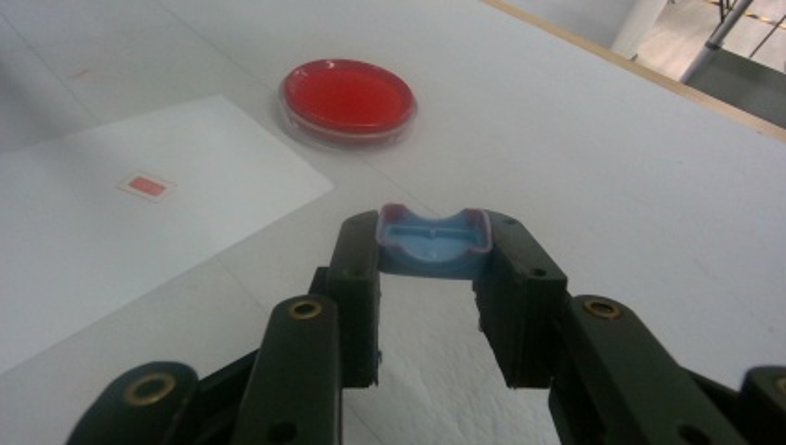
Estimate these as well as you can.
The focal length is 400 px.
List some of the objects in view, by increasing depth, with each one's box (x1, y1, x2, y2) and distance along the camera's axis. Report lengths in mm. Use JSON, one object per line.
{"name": "white paper sheet", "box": [0, 96, 332, 373], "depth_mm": 160}
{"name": "red round dish", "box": [280, 59, 415, 143], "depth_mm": 227}

